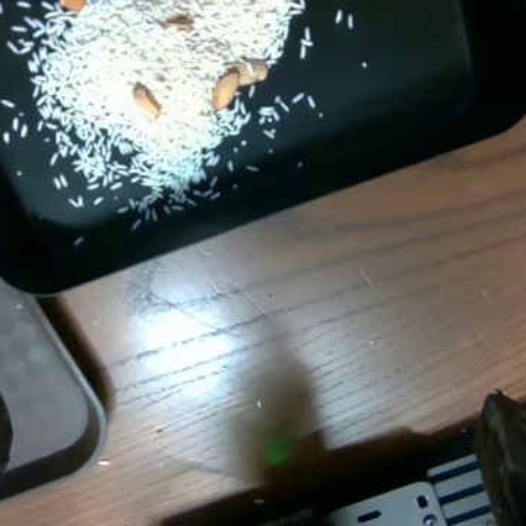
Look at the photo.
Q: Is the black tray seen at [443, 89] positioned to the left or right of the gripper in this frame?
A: right
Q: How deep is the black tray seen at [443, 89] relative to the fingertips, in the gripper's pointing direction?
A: approximately 19.2 centimeters
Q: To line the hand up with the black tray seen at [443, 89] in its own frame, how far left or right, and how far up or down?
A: right by 10.8 centimeters / up by 5.0 centimeters
